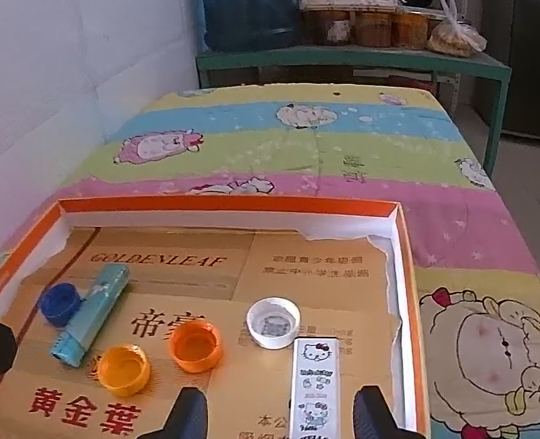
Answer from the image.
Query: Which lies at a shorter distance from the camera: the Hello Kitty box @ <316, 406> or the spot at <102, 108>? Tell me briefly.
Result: Pretty sure it's the Hello Kitty box @ <316, 406>.
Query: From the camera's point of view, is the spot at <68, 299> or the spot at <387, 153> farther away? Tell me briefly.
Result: The spot at <387, 153> is farther.
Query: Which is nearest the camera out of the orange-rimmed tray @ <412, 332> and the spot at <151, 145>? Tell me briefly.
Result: The orange-rimmed tray @ <412, 332>, by the look of it.
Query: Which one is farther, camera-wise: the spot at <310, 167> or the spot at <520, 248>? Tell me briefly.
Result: Probably the spot at <310, 167>.
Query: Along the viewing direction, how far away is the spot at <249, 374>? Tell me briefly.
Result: The depth is 21.9 cm.
